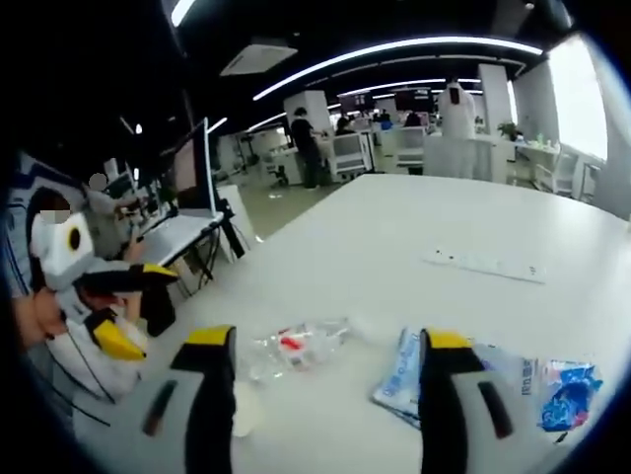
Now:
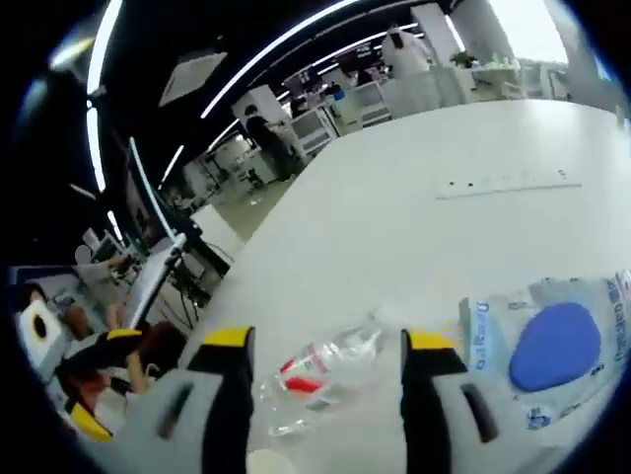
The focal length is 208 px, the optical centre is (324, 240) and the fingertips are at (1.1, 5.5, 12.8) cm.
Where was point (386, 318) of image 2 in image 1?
[353, 322]
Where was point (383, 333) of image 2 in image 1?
[348, 331]
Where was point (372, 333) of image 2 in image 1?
[339, 329]
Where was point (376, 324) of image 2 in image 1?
[345, 325]
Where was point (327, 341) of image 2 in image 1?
[311, 325]
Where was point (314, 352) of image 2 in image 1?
[304, 328]
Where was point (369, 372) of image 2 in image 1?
[332, 353]
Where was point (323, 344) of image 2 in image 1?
[310, 326]
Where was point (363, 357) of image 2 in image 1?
[330, 342]
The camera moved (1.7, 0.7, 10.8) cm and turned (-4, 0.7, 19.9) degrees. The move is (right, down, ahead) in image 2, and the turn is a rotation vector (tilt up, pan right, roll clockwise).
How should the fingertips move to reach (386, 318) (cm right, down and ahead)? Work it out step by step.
Match in image 1: (353, 322)
Lens distortion: small
With the camera's turn undone = (353, 322) rotated by (4, -0.7, -19.9) degrees = (373, 292)
Shift in y = 292 − 318 = -26 px
Pixels from centre = 292 − 240 = 52 px
Depth = (focal length × move down − pixels from centre × move ahead) ÷ shift = (208 × 0.7 − 52 × 10.8) ÷ (-26) = (145.6 − 561.6) ÷ (-26) = -416 ÷ (-26) = 16.0 cm
Right of the camera ≈ 5.2 cm
Down from the camera ≈ 6.6 cm
Offset = (right, down, depth) − fingertips = (5.2, 6.6, 16.0) − (1.1, 5.5, 12.8) = (4.1, 1.1, 3.2) cm
If I closed now, would that point be between the fingertips? no
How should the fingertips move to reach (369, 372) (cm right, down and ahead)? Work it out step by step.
Match in image 1: (332, 353)
Lens distortion: too large to triangulate
Estimated depth ≈ 14.7 cm
Right of the camera ≈ 3.8 cm
Down from the camera ≈ 11.2 cm
Offset = (right, down, depth) − fingertips = (3.8, 11.2, 14.7) − (1.1, 5.5, 12.8) = (2.7, 5.7, 1.9) cm
If I closed now, would that point be between the fingertips? no
